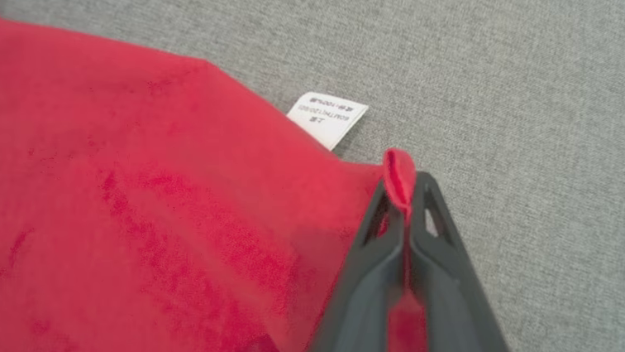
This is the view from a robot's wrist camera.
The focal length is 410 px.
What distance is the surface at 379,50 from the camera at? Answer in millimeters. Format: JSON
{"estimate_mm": 162}
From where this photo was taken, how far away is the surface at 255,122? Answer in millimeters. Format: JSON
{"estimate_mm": 146}
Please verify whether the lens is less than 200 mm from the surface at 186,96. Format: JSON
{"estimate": true}
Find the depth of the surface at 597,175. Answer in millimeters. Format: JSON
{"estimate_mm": 154}
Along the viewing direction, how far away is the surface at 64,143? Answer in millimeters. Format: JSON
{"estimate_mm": 152}
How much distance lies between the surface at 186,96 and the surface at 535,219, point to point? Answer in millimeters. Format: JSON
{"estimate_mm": 140}
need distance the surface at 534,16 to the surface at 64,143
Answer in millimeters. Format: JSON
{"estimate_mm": 192}
